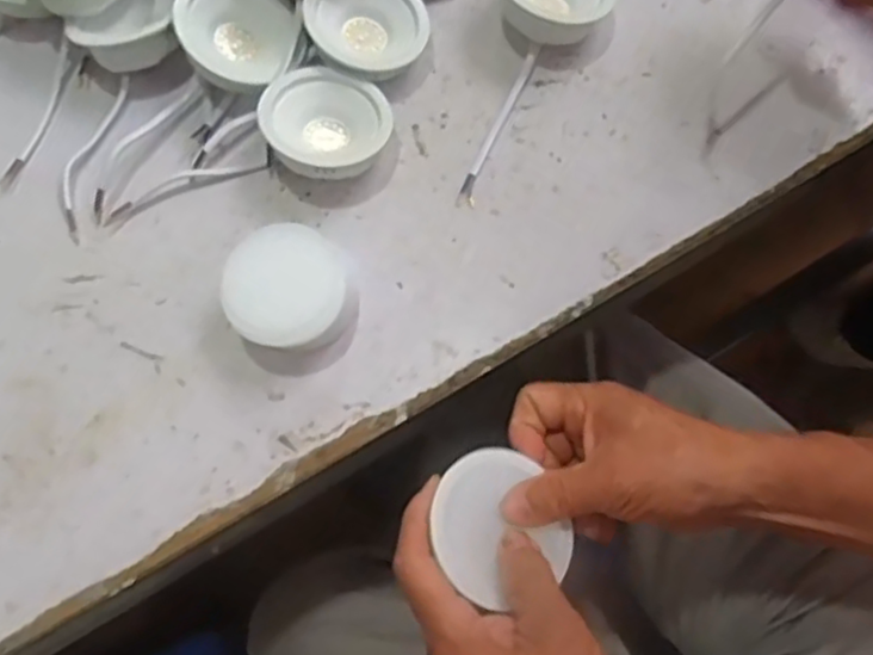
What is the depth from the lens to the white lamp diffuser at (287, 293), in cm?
42.7
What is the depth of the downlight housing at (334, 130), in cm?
45.6
